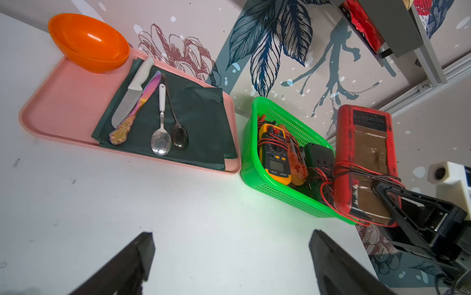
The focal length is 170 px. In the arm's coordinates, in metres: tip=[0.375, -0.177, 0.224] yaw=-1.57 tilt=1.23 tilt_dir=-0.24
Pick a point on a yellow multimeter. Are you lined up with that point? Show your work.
Yellow multimeter: at (277, 153)
Going straight down, the gripper lands at: (149, 269)
Offset right in the image ≈ 0.197 m
Offset up in the image ≈ 0.207 m
Image right, in the arm's axes = (cos(yaw), sin(yaw)) = (cos(-1.57), sin(-1.57)) = (0.001, -1.000)
Image up, in the arm's axes = (-sin(yaw), cos(yaw)) = (1.000, 0.001)
Move = offset right * image right + offset up * image up = 0.197 * (0.001, -1.000) + 0.207 * (1.000, 0.001) = (0.207, -0.197) m
New position = tip + move = (0.375, -0.177) + (0.207, -0.197) = (0.582, -0.374) m
Distance to move = sqrt(0.207^2 + (-0.197)^2) = 0.286 m
Lined up (within 0.02 m)? 0.286 >= 0.02, so no
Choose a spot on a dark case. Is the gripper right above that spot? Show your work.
Dark case: at (320, 155)
Going straight down, the gripper lands at: (149, 269)
Offset right in the image ≈ 0.354 m
Offset up in the image ≈ 0.249 m
Image right, in the arm's axes = (cos(yaw), sin(yaw)) = (cos(-1.57), sin(-1.57)) = (0.001, -1.000)
Image up, in the arm's axes = (-sin(yaw), cos(yaw)) = (1.000, 0.001)
Move = offset right * image right + offset up * image up = 0.354 * (0.001, -1.000) + 0.249 * (1.000, 0.001) = (0.249, -0.354) m
New position = tip + move = (0.375, -0.177) + (0.249, -0.354) = (0.624, -0.531) m
Distance to move = sqrt(0.249^2 + (-0.354)^2) = 0.433 m
Lined up (within 0.02 m)? 0.433 >= 0.02, so no
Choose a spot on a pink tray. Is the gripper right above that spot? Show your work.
Pink tray: at (63, 107)
Going straight down, the gripper lands at: (149, 269)
Offset right in the image ≈ -0.193 m
Offset up in the image ≈ 0.194 m
Image right, in the arm's axes = (cos(yaw), sin(yaw)) = (cos(-1.57), sin(-1.57)) = (0.001, -1.000)
Image up, in the arm's axes = (-sin(yaw), cos(yaw)) = (1.000, 0.001)
Move = offset right * image right + offset up * image up = -0.193 * (0.001, -1.000) + 0.194 * (1.000, 0.001) = (0.194, 0.193) m
New position = tip + move = (0.375, -0.177) + (0.194, 0.193) = (0.569, 0.016) m
Distance to move = sqrt(0.194^2 + 0.193^2) = 0.274 m
Lined up (within 0.02 m)? 0.274 >= 0.02, so no
